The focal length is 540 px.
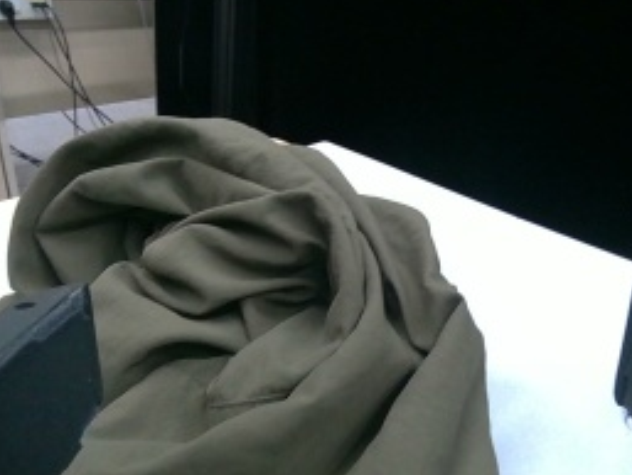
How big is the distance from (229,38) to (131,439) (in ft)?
4.385

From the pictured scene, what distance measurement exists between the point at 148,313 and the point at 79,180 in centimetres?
9.7

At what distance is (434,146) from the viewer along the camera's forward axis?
1.229 m

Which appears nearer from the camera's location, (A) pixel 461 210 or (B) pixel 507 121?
(A) pixel 461 210

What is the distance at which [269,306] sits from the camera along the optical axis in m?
0.225

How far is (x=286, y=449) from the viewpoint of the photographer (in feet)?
0.514

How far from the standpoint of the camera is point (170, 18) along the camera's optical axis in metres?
1.335

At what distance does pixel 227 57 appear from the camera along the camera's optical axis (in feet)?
4.598

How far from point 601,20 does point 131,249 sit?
0.990 metres

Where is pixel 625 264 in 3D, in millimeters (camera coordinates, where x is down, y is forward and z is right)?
(24, 462, 270)

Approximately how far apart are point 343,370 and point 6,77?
5.403 ft

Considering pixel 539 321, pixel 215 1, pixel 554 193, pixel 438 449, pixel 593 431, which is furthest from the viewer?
pixel 215 1

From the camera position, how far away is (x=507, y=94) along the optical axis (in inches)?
43.26

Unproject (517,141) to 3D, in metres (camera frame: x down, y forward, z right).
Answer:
(-0.197, 1.112, 0.417)

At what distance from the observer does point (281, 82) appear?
1.446 meters

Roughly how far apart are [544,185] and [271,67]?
0.769 metres

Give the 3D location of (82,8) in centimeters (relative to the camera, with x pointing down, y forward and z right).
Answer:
(-64.9, 153.8, -66.4)

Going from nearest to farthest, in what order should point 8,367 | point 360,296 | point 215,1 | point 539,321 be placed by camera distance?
point 8,367 < point 360,296 < point 539,321 < point 215,1

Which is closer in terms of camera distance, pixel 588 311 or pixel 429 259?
pixel 429 259

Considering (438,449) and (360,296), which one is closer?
(438,449)

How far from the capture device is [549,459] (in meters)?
0.275

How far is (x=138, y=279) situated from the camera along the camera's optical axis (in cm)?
22.6

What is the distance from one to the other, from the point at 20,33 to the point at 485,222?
4.756 feet
